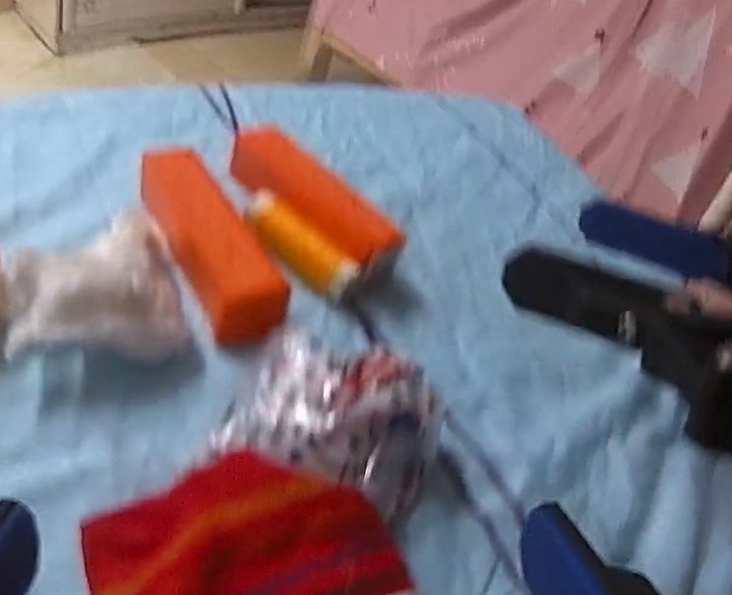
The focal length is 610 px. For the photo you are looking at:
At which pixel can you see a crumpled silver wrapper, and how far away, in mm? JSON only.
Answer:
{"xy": [337, 417], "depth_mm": 164}

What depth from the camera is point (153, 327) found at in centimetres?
18.1

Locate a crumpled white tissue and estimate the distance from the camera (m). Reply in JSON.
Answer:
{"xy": [91, 305], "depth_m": 0.171}

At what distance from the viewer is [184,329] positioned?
7.55 inches

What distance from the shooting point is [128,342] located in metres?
0.177

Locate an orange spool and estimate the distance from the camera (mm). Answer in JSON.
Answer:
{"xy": [297, 239], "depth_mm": 238}

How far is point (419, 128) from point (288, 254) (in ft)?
0.563

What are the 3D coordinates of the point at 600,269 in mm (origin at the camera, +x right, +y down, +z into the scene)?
(60, -8, 147)

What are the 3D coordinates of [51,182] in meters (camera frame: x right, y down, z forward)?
(-0.137, -0.054, 0.240)

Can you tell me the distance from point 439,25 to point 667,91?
0.646 metres

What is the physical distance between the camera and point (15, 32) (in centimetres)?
188.2

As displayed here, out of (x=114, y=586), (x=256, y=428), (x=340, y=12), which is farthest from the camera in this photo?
(x=340, y=12)

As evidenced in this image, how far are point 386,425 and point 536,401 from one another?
90 millimetres

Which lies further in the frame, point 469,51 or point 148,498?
point 469,51

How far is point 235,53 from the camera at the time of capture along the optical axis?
2.113 meters

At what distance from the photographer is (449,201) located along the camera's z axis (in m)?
0.320

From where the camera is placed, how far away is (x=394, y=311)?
0.807 ft

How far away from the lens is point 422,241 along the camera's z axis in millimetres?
287

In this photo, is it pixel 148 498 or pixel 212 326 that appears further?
pixel 212 326

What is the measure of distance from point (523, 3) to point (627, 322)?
1514mm
